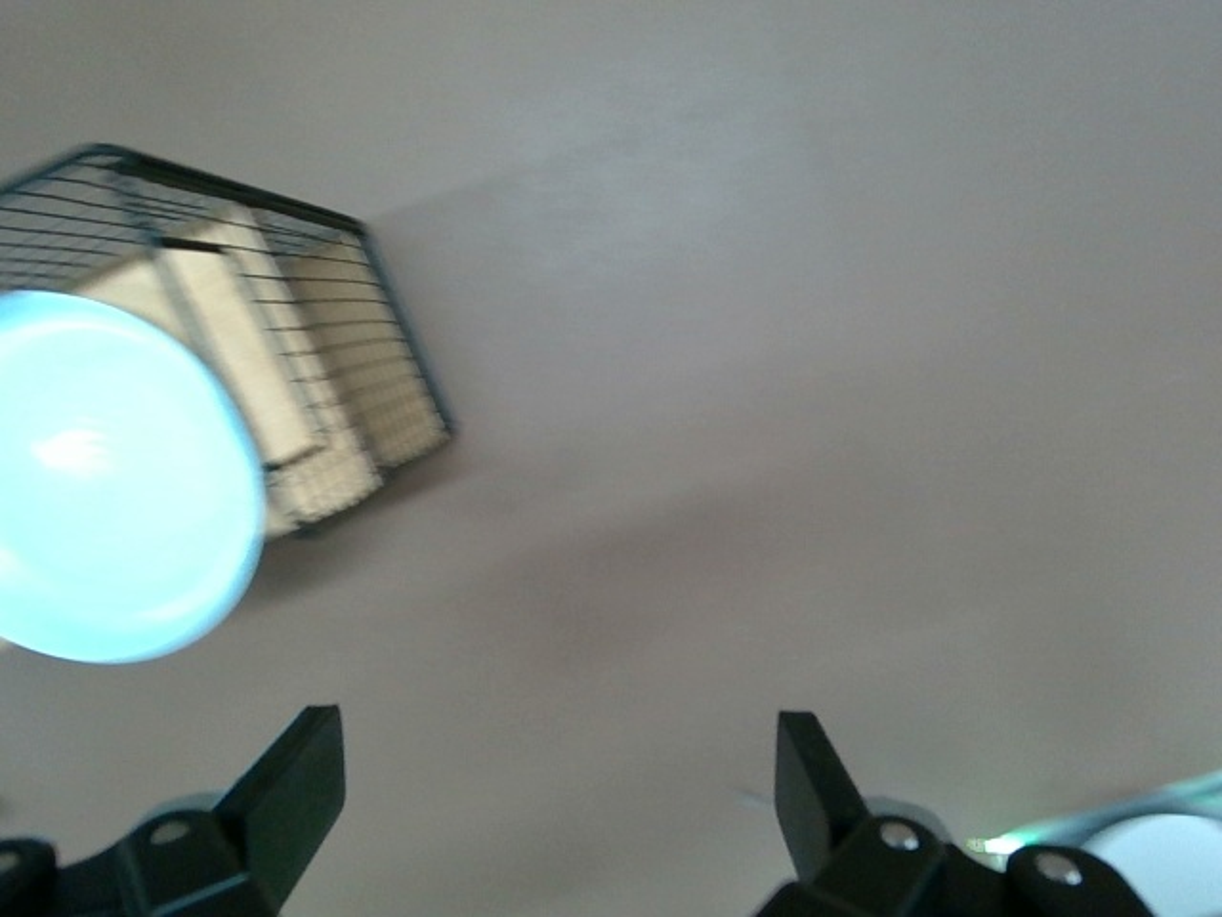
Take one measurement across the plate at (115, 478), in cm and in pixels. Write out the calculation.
Actual size ≈ 17.0 cm
Opposite edges: (133, 316), (133, 661)
Apparent size = 661 - 316 = 345 px
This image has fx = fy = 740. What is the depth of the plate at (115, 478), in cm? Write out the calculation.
Distance from the camera = focal length * actual size / apparent size = 740 * 17.0 / 345 = 36.5 cm
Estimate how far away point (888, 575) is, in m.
0.542
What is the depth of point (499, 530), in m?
0.543
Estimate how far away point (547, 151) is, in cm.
48.7
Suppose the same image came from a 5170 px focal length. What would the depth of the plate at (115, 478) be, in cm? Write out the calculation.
Distance from the camera = focal length * actual size / apparent size = 5170 * 17.0 / 345 = 254.8 cm
